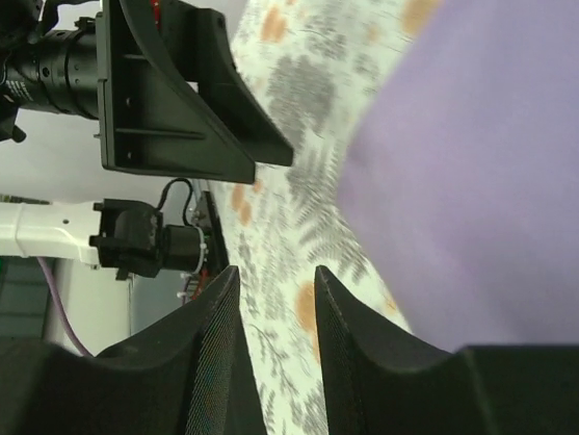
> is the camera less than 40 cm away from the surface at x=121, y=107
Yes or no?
yes
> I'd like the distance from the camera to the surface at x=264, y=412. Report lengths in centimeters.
37.4 cm
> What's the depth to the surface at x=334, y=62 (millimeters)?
368 mm
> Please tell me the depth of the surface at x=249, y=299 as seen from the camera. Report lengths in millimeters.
438 mm
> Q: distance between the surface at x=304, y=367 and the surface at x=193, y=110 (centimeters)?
22.3 cm
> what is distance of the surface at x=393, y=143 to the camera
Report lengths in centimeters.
28.4 cm
